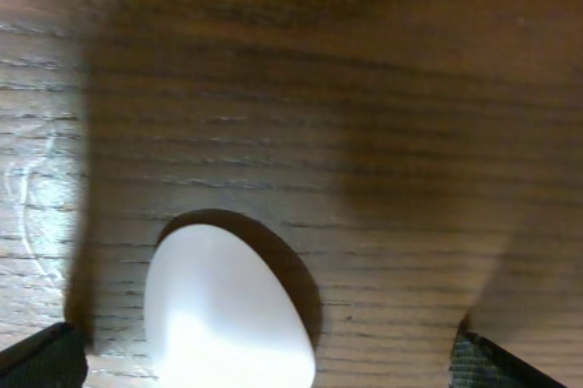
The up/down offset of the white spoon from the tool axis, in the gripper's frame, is 0.7cm up.
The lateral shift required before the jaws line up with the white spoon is 0.7cm left.
